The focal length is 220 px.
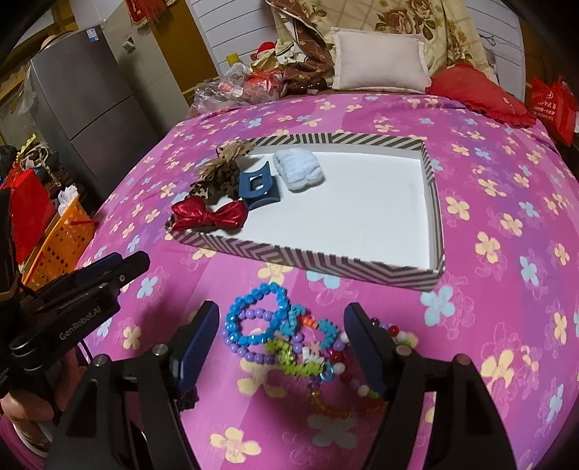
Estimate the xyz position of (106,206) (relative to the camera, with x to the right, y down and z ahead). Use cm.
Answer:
(-56.9, -13.4, 55.8)

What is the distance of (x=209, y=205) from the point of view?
0.337 m

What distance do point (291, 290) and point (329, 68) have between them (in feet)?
3.013

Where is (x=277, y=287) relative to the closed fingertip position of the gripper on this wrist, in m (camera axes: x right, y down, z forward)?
(-0.003, 0.002, 0.083)

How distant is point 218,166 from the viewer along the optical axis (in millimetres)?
313

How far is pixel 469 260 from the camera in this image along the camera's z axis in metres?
0.166

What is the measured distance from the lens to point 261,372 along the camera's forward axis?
0.170 metres

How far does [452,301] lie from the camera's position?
0.152 m

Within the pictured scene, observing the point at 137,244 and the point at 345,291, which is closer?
the point at 345,291

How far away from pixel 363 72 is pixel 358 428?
38.76 inches

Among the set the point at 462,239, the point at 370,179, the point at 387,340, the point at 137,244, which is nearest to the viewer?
the point at 387,340

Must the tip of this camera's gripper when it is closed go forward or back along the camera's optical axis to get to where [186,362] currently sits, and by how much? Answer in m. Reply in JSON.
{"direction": "back", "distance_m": 0.058}

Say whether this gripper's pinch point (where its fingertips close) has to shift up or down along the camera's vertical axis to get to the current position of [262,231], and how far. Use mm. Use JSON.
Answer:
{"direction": "up", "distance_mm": 56}

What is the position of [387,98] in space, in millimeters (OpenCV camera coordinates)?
(294, -405, 447)

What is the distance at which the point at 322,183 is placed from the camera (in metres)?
0.294

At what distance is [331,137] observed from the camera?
0.315m

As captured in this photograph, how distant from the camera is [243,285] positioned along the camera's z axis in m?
0.232

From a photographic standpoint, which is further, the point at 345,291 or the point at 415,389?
the point at 345,291

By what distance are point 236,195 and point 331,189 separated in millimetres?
138

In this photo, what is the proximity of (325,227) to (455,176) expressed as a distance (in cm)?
22.2

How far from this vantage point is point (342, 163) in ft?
1.012

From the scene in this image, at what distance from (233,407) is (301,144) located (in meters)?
0.376

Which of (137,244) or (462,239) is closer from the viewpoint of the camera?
(462,239)

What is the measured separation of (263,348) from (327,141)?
1.019 feet

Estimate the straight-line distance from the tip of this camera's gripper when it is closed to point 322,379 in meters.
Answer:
0.078

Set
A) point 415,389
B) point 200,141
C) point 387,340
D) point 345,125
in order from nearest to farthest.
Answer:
point 415,389
point 387,340
point 345,125
point 200,141

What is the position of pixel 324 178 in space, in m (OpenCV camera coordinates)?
(0.065, -0.099, 0.299)
